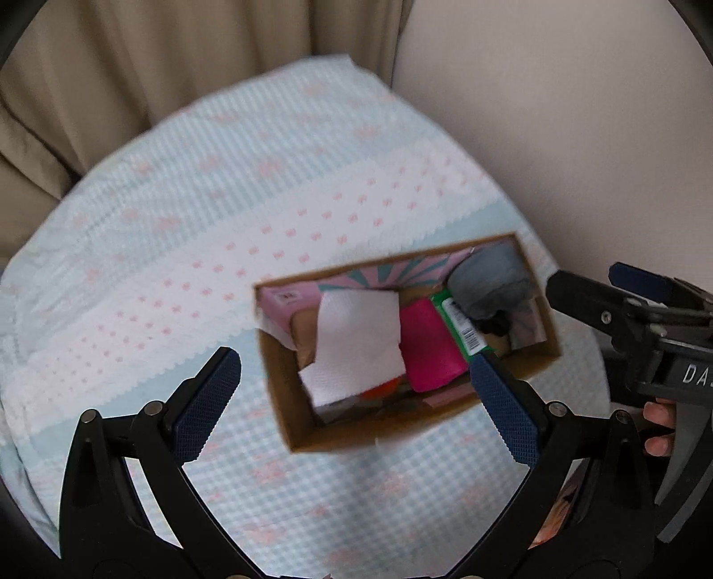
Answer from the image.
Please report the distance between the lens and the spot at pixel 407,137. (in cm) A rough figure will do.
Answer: Its depth is about 49 centimetres.
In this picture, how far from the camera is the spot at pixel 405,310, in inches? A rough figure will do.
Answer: The spot at pixel 405,310 sits about 12 inches away.
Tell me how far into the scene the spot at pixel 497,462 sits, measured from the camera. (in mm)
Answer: Around 300 millimetres.
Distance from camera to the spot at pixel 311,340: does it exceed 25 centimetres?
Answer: yes
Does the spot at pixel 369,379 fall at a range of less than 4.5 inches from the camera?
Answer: no
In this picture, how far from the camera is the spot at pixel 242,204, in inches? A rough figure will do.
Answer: That's 17 inches.
